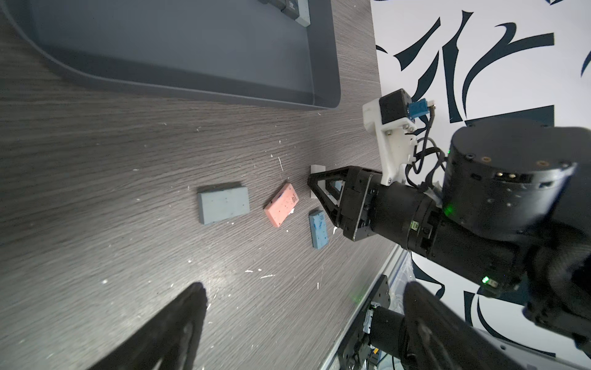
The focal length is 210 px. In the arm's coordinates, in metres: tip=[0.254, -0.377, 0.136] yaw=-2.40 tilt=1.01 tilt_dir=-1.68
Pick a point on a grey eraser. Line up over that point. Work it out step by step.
Grey eraser: pixel (222, 204)
Going straight down, the gripper lands at: (191, 256)
Error right in the image ≈ 0.020 m
Error up in the image ≈ 0.039 m
Image right, in the arm's axes = (cos(yaw), sin(yaw)) = (cos(-2.40), sin(-2.40)) = (-0.737, -0.675)
Image up, in the arm's axes = (-sin(yaw), cos(yaw)) = (0.675, -0.737)
Move = error right · image right + error up · image up = 0.020 · (-0.737, -0.675) + 0.039 · (0.675, -0.737) = (0.012, -0.042) m
New position = tip + move = (0.254, -0.377) + (0.012, -0.042) = (0.266, -0.419) m
Distance to move = √(0.012² + (-0.042)²) = 0.044 m
Lined up before moving (within 0.02 m)? 0.044 ≥ 0.02, so no
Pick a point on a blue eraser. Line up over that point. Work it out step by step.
Blue eraser: pixel (317, 217)
Going straight down, the gripper lands at: (191, 256)
Error right in the image ≈ 0.160 m
Error up in the image ≈ 0.023 m
Image right, in the arm's axes = (cos(yaw), sin(yaw)) = (cos(-2.40), sin(-2.40)) = (-0.737, -0.675)
Image up, in the arm's axes = (-sin(yaw), cos(yaw)) = (0.675, -0.737)
Move = error right · image right + error up · image up = 0.160 · (-0.737, -0.675) + 0.023 · (0.675, -0.737) = (-0.102, -0.125) m
New position = tip + move = (0.254, -0.377) + (-0.102, -0.125) = (0.152, -0.502) m
Distance to move = √((-0.102)² + (-0.125)²) = 0.161 m
Lined up before moving (within 0.02 m)? 0.161 ≥ 0.02, so no
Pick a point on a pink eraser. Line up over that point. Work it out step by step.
Pink eraser: pixel (282, 204)
Going straight down, the gripper lands at: (191, 256)
Error right in the image ≈ 0.093 m
Error up in the image ≈ 0.039 m
Image right, in the arm's axes = (cos(yaw), sin(yaw)) = (cos(-2.40), sin(-2.40)) = (-0.737, -0.675)
Image up, in the arm's axes = (-sin(yaw), cos(yaw)) = (0.675, -0.737)
Move = error right · image right + error up · image up = 0.093 · (-0.737, -0.675) + 0.039 · (0.675, -0.737) = (-0.042, -0.092) m
New position = tip + move = (0.254, -0.377) + (-0.042, -0.092) = (0.212, -0.469) m
Distance to move = √((-0.042)² + (-0.092)²) = 0.101 m
Lined up before moving (within 0.02 m)? 0.101 ≥ 0.02, so no
